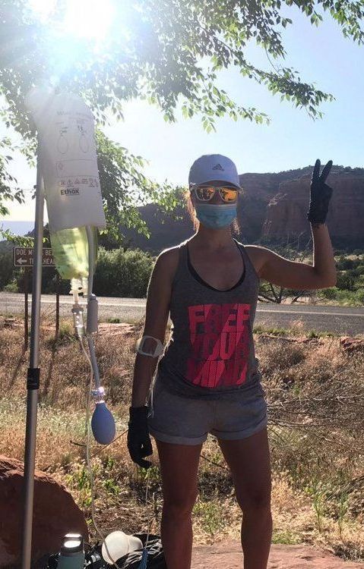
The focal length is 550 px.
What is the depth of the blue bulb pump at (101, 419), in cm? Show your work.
Opposite edges: (95, 389), (107, 445)
Actual size ≈ 20.2 cm
Size in the image = sqrt((107 - 95)^2 + (445 - 389)^2) = 57 px
Distance = focal length * actual size / size in the image = 550 * 20.2 / 57 = 194.9 cm
